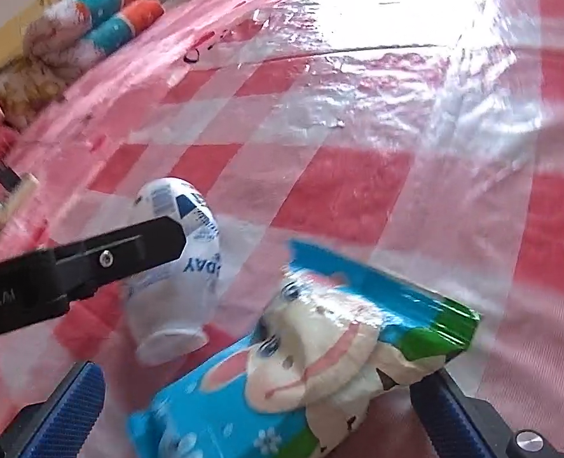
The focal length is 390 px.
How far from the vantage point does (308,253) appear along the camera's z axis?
127mm

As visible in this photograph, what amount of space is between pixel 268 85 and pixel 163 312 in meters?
0.203

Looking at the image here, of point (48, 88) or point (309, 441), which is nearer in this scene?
point (309, 441)

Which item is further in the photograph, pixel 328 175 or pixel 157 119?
pixel 157 119

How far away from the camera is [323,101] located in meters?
0.238

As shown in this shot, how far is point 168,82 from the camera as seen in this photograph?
767 millimetres

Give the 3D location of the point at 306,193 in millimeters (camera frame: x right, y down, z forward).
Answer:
(12, -17, 190)

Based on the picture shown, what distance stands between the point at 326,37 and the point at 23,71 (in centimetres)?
193.2

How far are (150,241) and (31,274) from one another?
0.054 m

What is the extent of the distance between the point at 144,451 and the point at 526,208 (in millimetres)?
163

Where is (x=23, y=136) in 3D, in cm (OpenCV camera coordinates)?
(-113.5, -43.3, 142.7)

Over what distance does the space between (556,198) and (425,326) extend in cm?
8.8

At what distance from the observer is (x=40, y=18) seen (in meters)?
1.419

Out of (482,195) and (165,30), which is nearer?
(482,195)

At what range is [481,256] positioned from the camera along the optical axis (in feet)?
0.424

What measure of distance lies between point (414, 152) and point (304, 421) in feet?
0.439

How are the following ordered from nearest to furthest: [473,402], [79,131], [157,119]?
[473,402] → [157,119] → [79,131]

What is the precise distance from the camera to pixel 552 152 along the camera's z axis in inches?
5.51

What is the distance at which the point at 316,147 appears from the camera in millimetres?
210

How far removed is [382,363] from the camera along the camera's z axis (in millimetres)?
91

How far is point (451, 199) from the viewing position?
150 mm

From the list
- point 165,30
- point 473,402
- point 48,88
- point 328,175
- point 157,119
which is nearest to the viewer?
point 473,402

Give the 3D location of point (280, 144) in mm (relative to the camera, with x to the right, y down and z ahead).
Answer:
(0, -49, 226)
